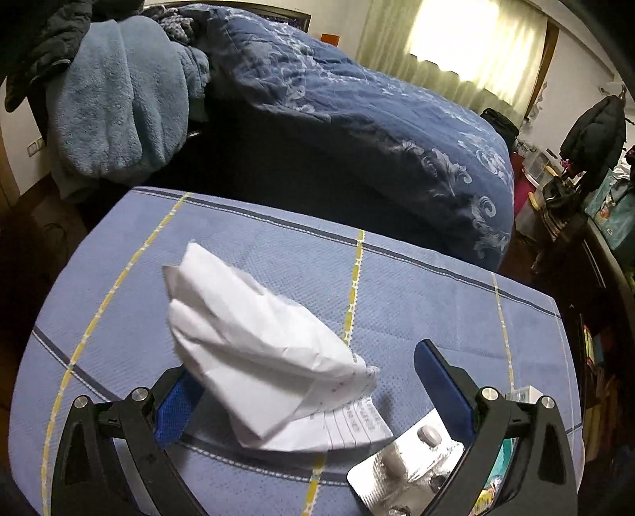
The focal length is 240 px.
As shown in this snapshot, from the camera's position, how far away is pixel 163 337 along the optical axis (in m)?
0.117

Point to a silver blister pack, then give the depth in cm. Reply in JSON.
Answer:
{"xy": [412, 468], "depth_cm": 9.1}

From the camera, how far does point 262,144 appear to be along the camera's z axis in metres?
0.392

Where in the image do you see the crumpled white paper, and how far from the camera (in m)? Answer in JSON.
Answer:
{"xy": [254, 349], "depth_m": 0.075}

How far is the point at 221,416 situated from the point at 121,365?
0.067 metres

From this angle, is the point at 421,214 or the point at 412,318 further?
the point at 421,214

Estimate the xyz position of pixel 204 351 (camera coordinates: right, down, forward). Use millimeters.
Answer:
(-35, 25, 69)

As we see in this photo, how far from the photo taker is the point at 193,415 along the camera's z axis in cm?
9.7

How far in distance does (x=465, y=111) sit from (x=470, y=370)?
1.429 m

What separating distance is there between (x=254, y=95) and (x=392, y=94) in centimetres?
28.6

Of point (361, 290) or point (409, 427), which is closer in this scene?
point (409, 427)

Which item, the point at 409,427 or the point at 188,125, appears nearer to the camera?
the point at 409,427

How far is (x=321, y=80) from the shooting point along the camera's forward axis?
367mm

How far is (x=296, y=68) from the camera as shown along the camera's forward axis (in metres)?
0.364

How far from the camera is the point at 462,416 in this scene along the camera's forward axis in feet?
0.203

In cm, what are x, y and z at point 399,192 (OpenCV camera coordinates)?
(11.9, -11.2, 31.2)

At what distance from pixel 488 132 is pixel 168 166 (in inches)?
28.85

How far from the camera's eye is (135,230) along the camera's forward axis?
158mm

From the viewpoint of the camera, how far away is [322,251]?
18.2 cm
